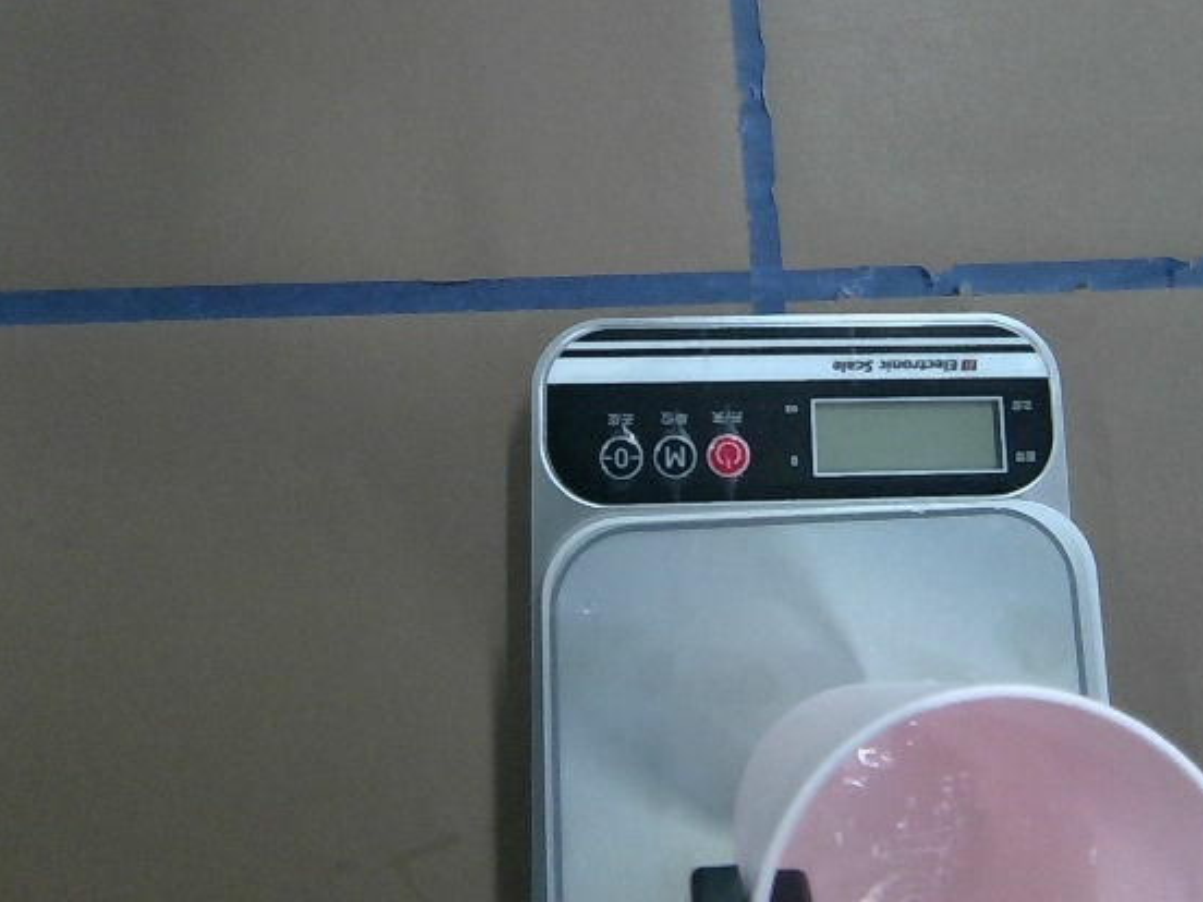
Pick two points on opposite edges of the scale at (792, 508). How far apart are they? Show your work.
Real size: about 14.7 cm
Opposite edges: (535, 611), (1098, 604)
Apparent size = sqrt((1098 - 535)^2 + (611 - 604)^2) = 563 px
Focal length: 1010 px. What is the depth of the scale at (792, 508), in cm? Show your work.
Distance from the camera = focal length * real size / apparent size = 1010 * 14.7 / 563 = 26.4 cm
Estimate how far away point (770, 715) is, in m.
0.257
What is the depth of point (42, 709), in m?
0.275
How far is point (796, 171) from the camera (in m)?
0.312
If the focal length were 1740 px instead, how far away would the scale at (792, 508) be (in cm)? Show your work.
Distance from the camera = focal length * real size / apparent size = 1740 * 14.7 / 563 = 45.4 cm
